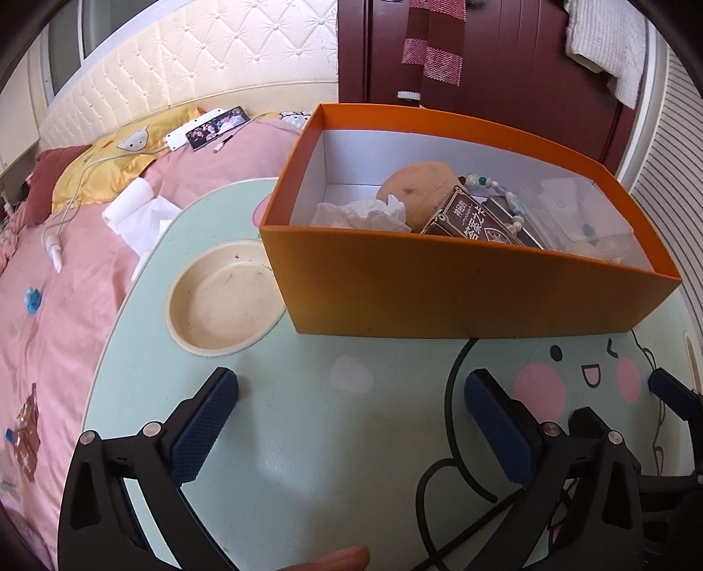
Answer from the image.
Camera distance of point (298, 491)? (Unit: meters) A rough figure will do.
It's roughly 0.08 meters from the lens.
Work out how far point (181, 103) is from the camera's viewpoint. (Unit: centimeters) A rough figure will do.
54 centimeters, roughly.
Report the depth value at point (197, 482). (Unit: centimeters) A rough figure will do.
About 8 centimeters from the camera.
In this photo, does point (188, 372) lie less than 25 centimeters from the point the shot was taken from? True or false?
true
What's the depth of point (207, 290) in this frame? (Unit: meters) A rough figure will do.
Roughly 0.16 meters.
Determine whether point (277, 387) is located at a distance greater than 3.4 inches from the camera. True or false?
true
